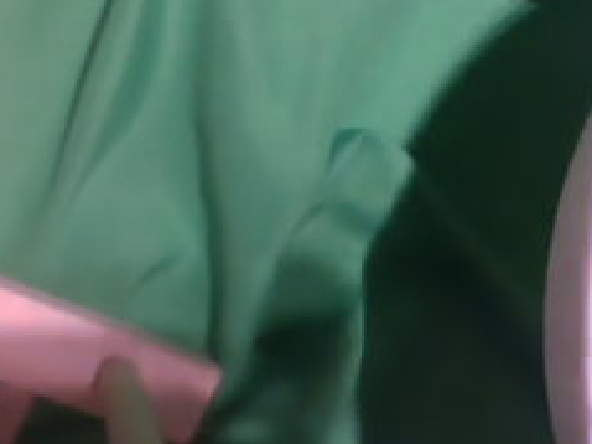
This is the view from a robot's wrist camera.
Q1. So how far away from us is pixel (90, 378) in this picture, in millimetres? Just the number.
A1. 255

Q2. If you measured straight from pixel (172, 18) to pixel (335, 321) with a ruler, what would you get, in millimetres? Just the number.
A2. 82

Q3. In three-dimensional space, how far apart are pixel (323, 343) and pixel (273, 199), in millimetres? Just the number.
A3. 38

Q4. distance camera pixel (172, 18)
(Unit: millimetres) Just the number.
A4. 267

